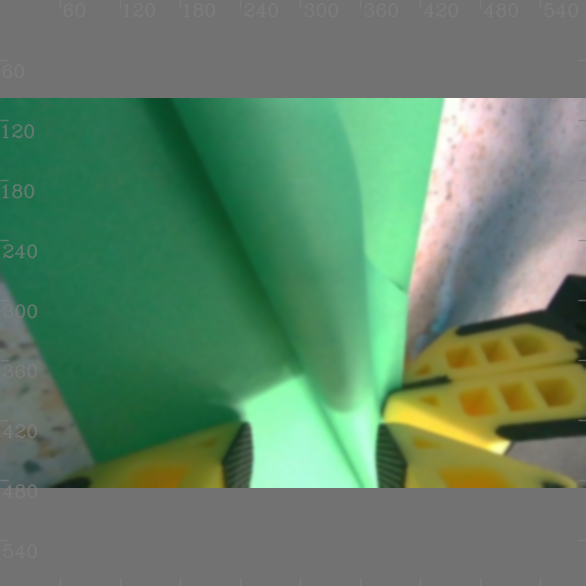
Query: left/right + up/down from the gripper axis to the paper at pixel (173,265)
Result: 24 millimeters left, then 49 millimeters up
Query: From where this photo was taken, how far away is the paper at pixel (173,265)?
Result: 64 millimeters
